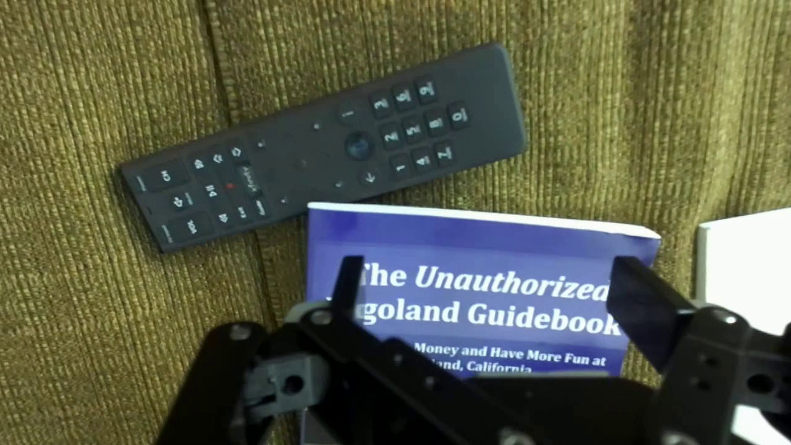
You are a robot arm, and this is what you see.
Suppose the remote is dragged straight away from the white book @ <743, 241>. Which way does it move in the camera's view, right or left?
Left
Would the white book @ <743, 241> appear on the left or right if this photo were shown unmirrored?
Right
